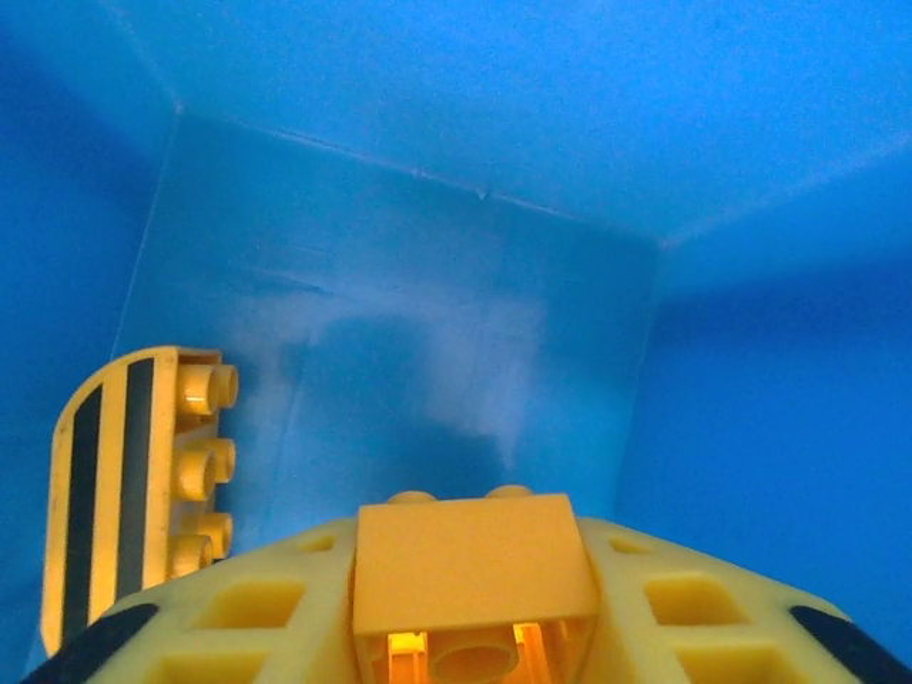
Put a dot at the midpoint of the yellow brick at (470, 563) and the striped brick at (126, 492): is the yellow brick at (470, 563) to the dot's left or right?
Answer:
right
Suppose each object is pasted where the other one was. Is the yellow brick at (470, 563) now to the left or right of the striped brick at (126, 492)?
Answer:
left
